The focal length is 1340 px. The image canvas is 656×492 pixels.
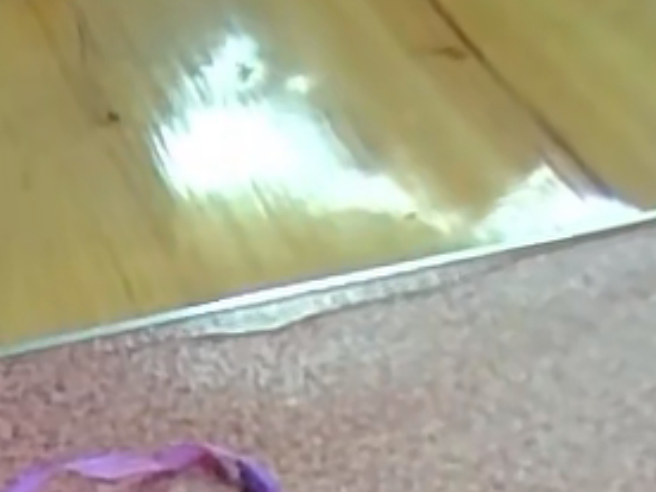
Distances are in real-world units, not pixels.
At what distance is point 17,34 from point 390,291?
1.065 feet

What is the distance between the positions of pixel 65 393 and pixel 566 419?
0.614ft

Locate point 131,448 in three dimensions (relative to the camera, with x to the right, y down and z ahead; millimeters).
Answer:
(-71, 74, 484)

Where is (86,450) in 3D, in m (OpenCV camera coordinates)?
(-0.088, 0.075, 0.483)

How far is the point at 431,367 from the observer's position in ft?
1.730

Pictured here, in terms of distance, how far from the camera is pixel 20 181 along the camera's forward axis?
64.7cm

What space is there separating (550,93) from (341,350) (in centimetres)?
27.5

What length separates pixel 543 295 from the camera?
1.824 ft

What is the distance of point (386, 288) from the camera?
1.861ft

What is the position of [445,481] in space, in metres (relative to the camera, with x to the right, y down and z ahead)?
(0.041, 0.083, 0.481)

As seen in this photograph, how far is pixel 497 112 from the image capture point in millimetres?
758

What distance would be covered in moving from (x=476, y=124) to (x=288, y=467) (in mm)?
332

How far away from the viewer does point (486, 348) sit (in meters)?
0.535

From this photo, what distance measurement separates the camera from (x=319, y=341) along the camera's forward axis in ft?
1.762

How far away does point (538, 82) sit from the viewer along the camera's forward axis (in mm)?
756

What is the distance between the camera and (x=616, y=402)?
513mm
